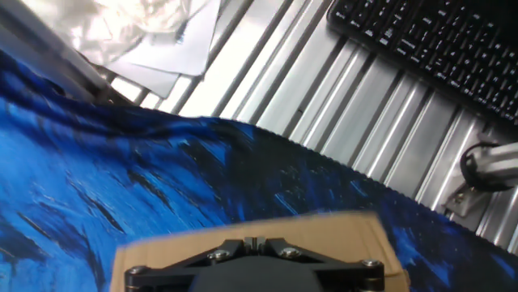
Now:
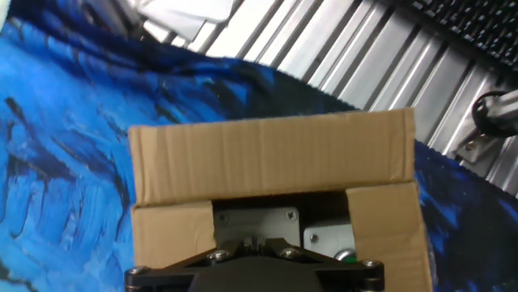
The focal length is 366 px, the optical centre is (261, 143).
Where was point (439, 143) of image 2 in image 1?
[428, 196]
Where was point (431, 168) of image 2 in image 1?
[421, 224]
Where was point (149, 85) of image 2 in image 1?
[120, 151]
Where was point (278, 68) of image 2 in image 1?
[258, 123]
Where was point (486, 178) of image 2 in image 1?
[476, 232]
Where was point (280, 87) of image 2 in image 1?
[261, 144]
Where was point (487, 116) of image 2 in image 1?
[476, 171]
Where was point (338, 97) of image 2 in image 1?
[322, 152]
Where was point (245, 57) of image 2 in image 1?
[223, 113]
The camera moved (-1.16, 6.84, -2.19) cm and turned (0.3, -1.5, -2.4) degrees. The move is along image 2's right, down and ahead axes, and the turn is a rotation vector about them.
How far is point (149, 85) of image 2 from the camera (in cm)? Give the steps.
Match in image 1: (120, 151)
Lens distortion: small
Without the rotation = (120, 151) rotated by (-0.3, 1.5, 2.4) degrees = (131, 147)
Shift in y = 147 - 85 = 62 px
Pixels from centre = 147 - 143 = 4 px
Depth = (focal length · move down - pixels from centre · move ahead) / shift = (366 · 6.84 - 4 · (-2.19)) / 62 = (2503.44 - (-8.76)) / 62 = 2512.2 / 62 = 40.5 cm
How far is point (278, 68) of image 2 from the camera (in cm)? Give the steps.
Match in image 1: (258, 123)
Lens distortion: small
Without the rotation = (258, 123) rotated by (-0.3, 1.5, 2.4) degrees = (268, 125)
Shift in y = 125 - 68 = 57 px
Pixels from centre = 125 - 143 = -18 px
Depth = (focal length · move down - pixels from centre · move ahead) / shift = (366 · 6.84 - (-18) · (-2.19)) / 57 = (2503.44 - 39.42) / 57 = 2464.02 / 57 = 43.2 cm
